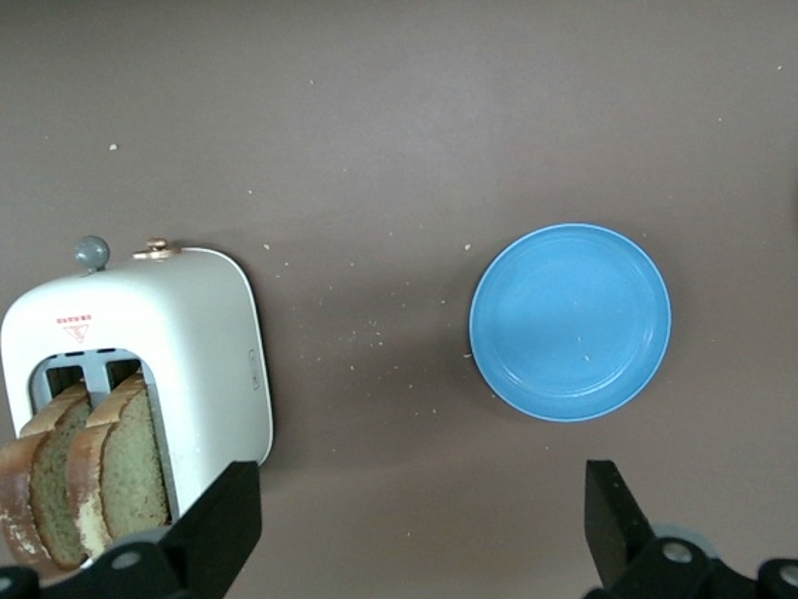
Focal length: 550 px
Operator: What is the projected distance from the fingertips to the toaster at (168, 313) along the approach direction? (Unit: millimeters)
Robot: 226
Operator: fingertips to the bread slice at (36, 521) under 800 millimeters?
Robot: yes
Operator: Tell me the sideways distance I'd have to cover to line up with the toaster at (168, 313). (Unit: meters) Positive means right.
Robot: -0.197
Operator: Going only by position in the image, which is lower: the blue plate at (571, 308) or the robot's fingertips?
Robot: the robot's fingertips
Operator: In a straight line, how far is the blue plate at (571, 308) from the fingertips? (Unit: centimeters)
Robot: 40.7
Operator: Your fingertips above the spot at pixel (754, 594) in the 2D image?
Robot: yes
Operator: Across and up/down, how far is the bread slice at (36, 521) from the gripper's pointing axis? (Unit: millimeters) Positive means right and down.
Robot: -247, 109
